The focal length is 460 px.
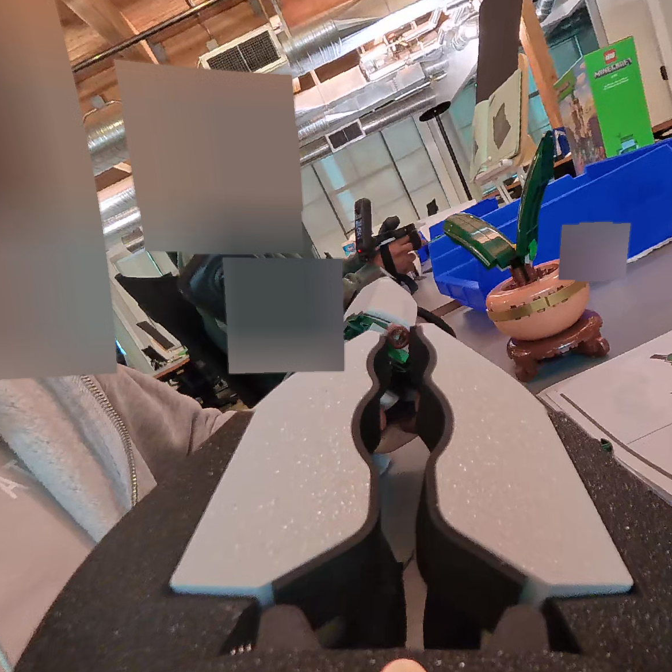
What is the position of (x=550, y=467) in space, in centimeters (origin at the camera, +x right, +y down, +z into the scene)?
(3.8, 2.3, 7.5)

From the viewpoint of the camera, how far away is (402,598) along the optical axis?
20.6 centimetres

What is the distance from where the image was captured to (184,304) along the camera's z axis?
3.686ft

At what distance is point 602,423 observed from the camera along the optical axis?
248 mm

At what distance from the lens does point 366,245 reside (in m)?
1.218

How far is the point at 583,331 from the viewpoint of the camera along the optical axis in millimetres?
327

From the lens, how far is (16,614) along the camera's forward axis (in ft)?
0.648

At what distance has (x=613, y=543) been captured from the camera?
0.061m

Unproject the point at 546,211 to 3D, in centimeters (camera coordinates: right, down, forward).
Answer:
(23.2, -13.4, 48.7)

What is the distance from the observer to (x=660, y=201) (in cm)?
49.4

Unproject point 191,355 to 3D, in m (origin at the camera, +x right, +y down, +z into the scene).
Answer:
(-0.297, 0.049, 1.054)

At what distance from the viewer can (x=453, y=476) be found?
7.6 cm
